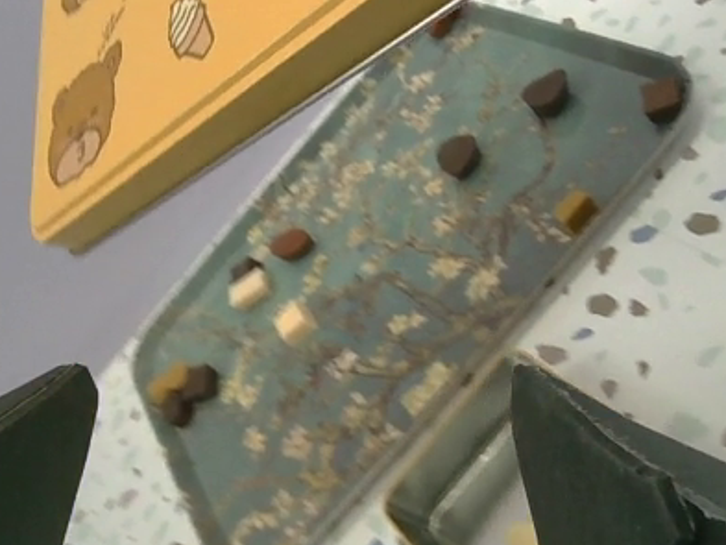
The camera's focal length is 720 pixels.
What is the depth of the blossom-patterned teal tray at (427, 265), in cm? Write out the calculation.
Actual size: about 44.8 cm
Opposite edges: (183, 496), (583, 34)
Size in pixels = sqrt((583 - 183)^2 + (496 - 34)^2) = 611 px
Depth = focal length * actual size / size in pixels = 720 * 44.8 / 611 = 52.8 cm
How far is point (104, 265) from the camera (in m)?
0.692
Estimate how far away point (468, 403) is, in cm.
39.9
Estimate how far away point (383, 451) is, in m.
0.455
